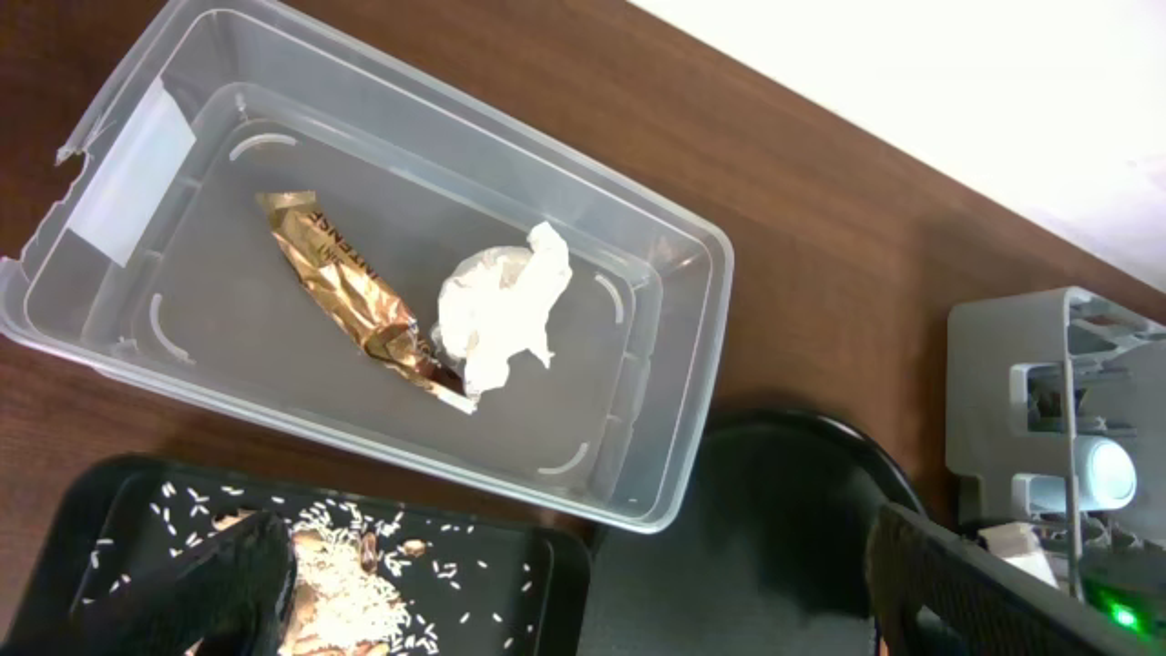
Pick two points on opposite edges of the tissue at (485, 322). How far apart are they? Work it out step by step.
True span ≈ 8.6 cm
Endpoints: (440, 344), (565, 285)
Apparent span = √((565 − 440)² + (344 − 285)²) = 138 px
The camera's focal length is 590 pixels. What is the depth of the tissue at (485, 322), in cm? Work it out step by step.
Distance from the camera = focal length × true span / apparent span = 590 × 8.6 / 138 = 36.8 cm
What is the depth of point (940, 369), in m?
0.58
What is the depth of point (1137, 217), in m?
0.64
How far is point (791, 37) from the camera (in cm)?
50.1
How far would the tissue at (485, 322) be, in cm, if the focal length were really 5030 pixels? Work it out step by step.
Distance from the camera = focal length × true span / apparent span = 5030 × 8.6 / 138 = 313.5 cm
